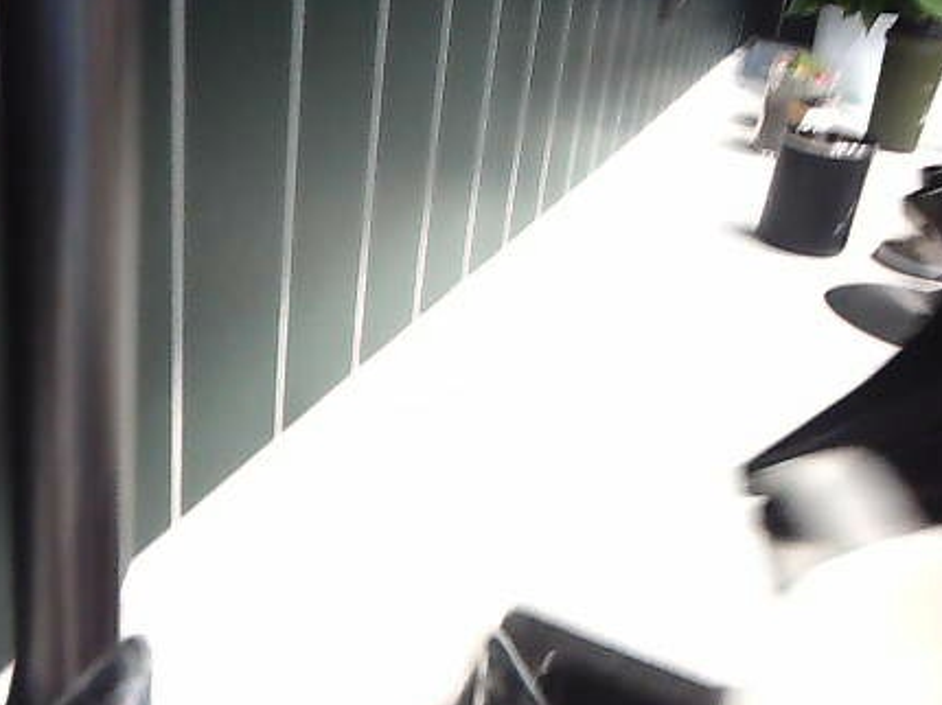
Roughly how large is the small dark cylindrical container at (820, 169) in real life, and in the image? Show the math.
True size ≈ 11.3 cm
Opposite edges: (797, 250), (831, 132)
Size in pixels = √((831 - 797)² + (250 - 132)²) = 123 px
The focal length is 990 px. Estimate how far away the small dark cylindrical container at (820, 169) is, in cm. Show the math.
Distance = focal length · true size / size in pixels = 990 · 11.3 / 123 = 91.0 cm
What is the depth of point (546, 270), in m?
0.837
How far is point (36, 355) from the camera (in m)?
0.190
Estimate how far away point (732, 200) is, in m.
1.094
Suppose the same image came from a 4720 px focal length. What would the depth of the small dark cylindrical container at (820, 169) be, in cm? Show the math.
Distance = focal length · true size / size in pixels = 4720 · 11.3 / 123 = 433.6 cm
